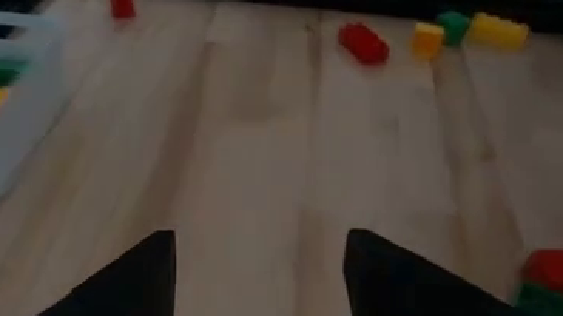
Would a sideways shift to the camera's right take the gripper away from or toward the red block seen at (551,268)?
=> toward
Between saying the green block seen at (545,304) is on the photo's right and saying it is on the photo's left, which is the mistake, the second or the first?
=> the second
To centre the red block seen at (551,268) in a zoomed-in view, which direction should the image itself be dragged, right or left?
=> left
